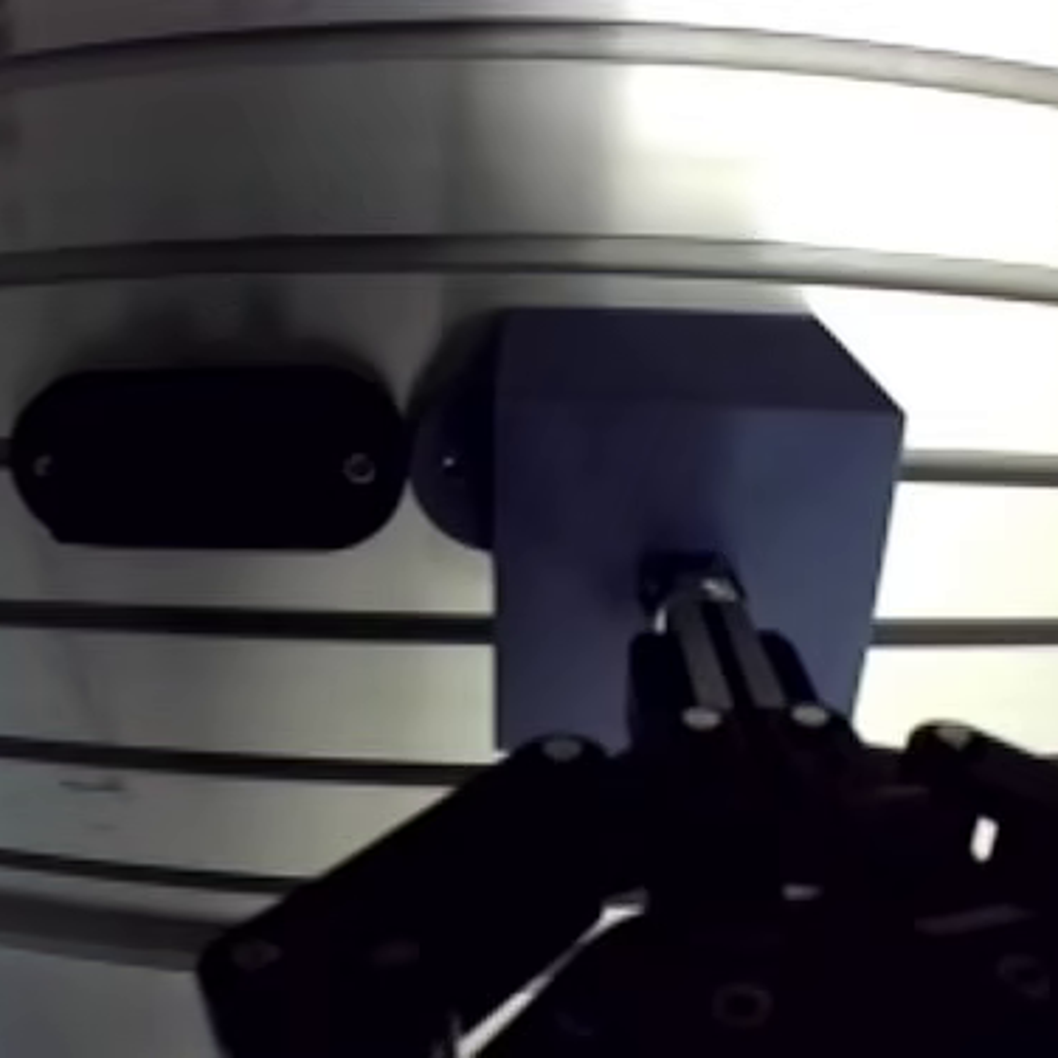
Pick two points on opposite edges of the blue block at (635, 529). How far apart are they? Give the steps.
True size ≈ 7.3 cm
Opposite edges: (493, 529), (884, 529)
Size in the image = 884 - 493 = 391 px
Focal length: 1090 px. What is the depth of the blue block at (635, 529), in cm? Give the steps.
Depth = focal length · true size / size in the image = 1090 · 7.3 / 391 = 20.4 cm
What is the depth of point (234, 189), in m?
0.236
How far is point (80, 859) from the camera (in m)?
0.338
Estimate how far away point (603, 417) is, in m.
0.188
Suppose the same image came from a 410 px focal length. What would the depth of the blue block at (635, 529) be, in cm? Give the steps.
Depth = focal length · true size / size in the image = 410 · 7.3 / 391 = 7.7 cm
